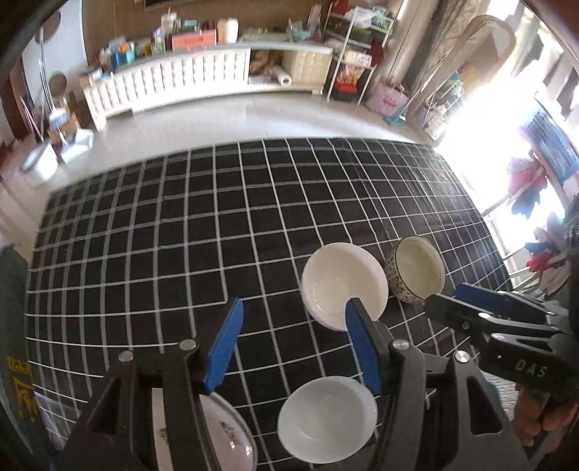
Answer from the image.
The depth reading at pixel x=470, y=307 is 0.103 m.
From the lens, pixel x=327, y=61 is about 1.185 m away.
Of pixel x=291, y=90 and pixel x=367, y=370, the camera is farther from pixel x=291, y=90.
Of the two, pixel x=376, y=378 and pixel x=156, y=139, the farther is pixel x=156, y=139.
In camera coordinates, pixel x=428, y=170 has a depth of 0.515 m.
